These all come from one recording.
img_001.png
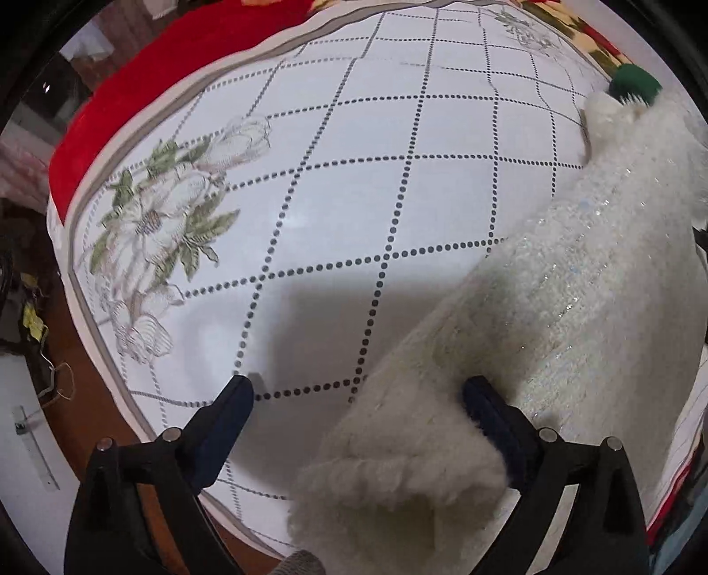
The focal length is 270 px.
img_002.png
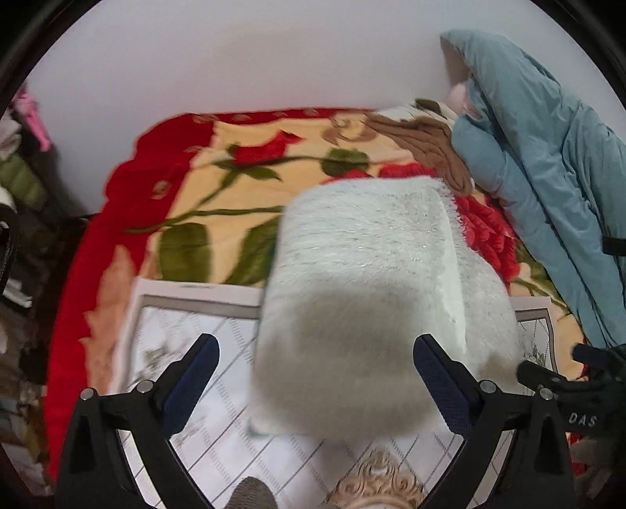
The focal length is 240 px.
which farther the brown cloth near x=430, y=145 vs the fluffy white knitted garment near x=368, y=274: The brown cloth.
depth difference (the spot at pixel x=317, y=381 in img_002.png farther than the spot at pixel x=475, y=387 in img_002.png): 108 millimeters.
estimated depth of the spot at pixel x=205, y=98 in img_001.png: 159 millimeters.
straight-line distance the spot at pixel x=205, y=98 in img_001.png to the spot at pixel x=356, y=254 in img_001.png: 195 millimeters.
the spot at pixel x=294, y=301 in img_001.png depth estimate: 132 millimeters.
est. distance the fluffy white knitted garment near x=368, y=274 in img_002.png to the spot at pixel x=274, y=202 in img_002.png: 294 millimeters.
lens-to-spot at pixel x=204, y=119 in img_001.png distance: 156 millimeters.
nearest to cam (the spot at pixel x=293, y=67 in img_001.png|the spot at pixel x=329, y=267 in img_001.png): The spot at pixel x=329, y=267 in img_001.png.
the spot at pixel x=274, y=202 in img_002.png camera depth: 443 millimeters.
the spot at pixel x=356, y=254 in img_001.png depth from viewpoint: 134 millimeters.
